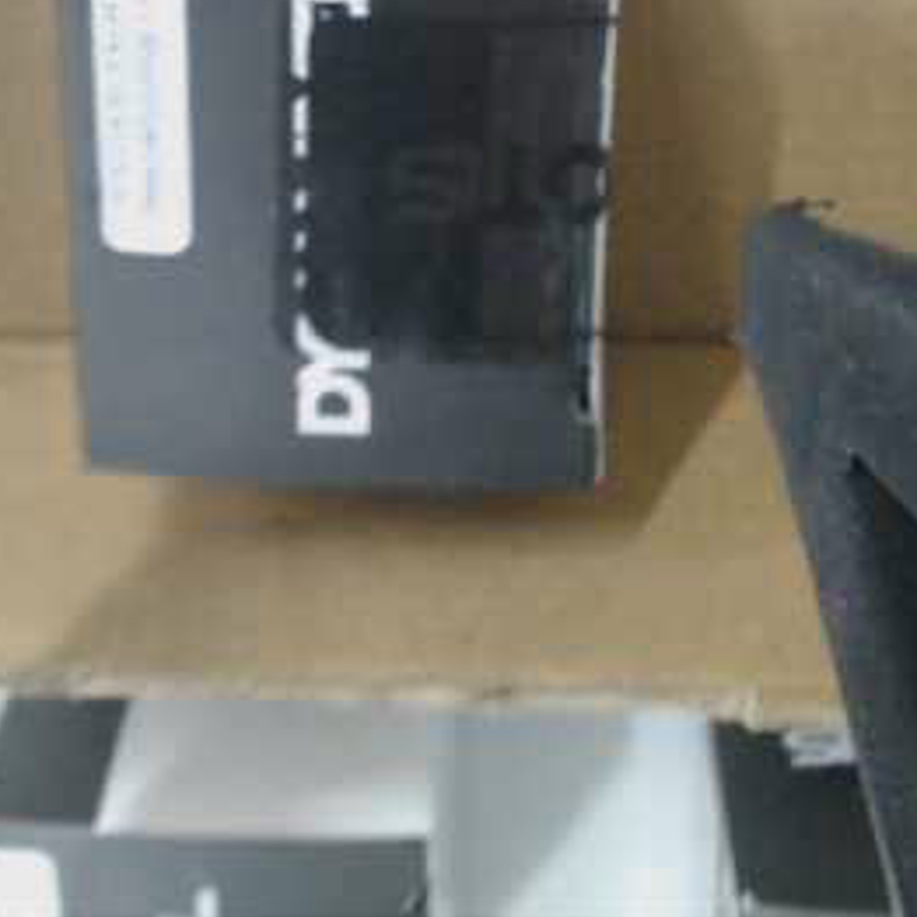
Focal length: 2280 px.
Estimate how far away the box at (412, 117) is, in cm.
19.5
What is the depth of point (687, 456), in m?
0.236
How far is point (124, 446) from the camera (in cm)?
20.7
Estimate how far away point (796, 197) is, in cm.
24.8
